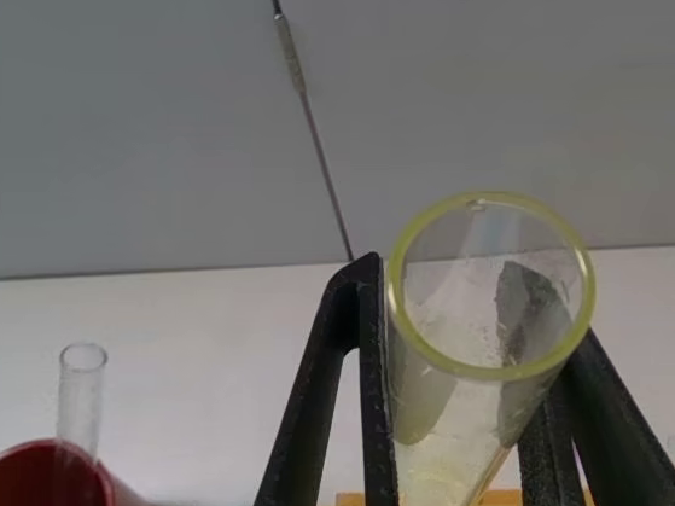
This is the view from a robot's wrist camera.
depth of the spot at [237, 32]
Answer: About 35.9 cm.
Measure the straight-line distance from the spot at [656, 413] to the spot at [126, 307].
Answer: About 34.0 cm.
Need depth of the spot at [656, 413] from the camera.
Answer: About 42.2 cm.
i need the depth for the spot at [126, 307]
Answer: About 52.7 cm.
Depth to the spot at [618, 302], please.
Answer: About 46.5 cm.
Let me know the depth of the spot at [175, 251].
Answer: About 51.6 cm.
